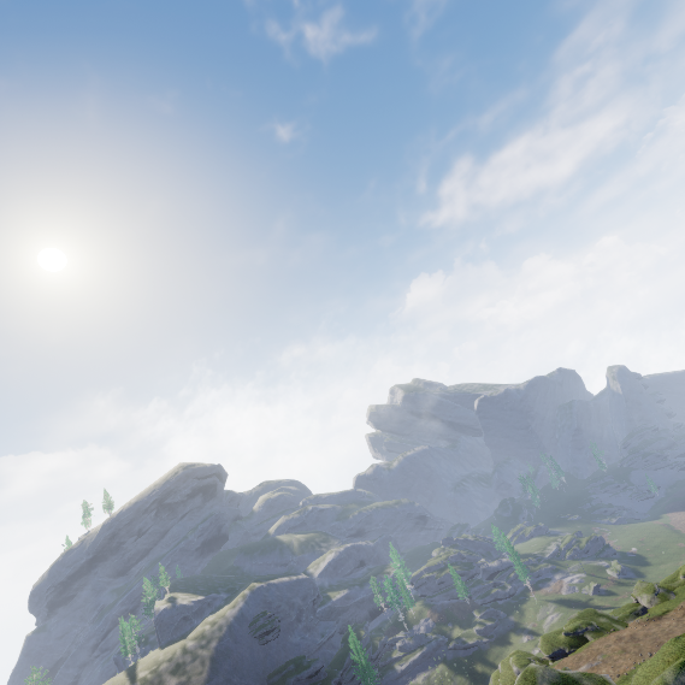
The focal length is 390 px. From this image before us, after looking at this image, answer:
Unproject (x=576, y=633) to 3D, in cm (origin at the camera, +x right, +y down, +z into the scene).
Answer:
(2877, 3545, 4908)

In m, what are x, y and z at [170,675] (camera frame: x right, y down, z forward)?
(-35.50, 68.17, 83.24)

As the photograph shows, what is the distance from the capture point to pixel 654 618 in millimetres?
48580

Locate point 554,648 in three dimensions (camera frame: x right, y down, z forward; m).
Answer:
(25.83, 36.83, 48.66)

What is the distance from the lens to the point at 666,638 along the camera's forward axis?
43232 mm

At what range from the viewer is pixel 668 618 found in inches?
1883

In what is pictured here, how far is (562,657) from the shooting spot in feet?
157

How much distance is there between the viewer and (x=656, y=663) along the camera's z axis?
28.0 m

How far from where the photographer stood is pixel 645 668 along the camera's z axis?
28.4 m

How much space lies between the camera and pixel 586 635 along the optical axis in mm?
48499

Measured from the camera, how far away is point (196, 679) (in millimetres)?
82207

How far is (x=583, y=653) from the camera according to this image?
45.8 m
